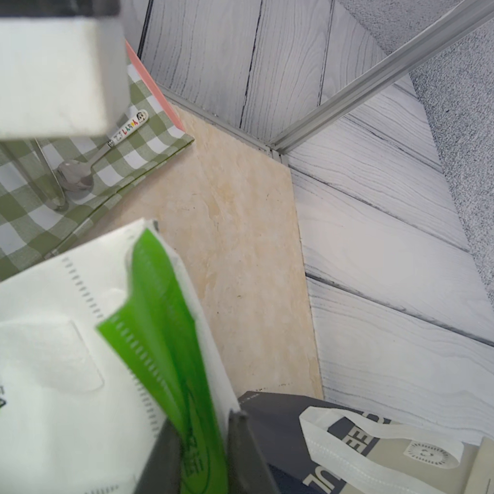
Query: right shift needed to reach the spoon @ (78, 179)? Answer yes or no.
Result: No
